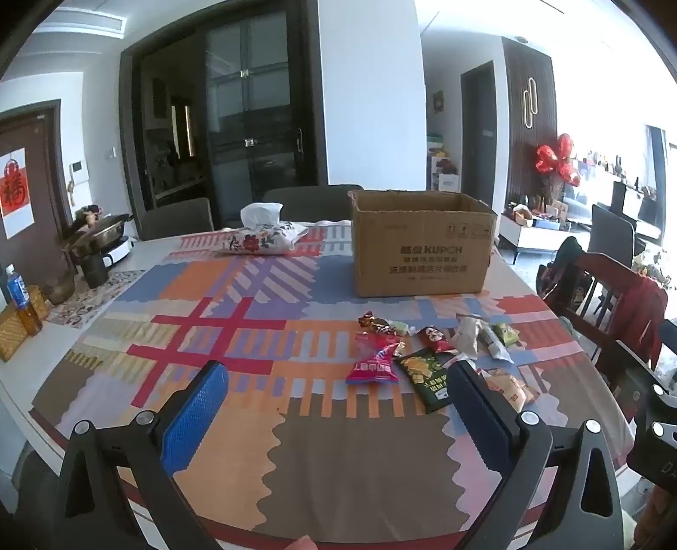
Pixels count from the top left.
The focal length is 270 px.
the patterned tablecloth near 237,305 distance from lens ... 44.0 cm.
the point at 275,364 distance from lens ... 31.4 cm.
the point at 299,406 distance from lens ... 25.9 cm.
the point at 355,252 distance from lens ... 40.6 cm.
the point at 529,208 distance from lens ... 207.5 cm.
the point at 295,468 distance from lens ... 19.3 cm.
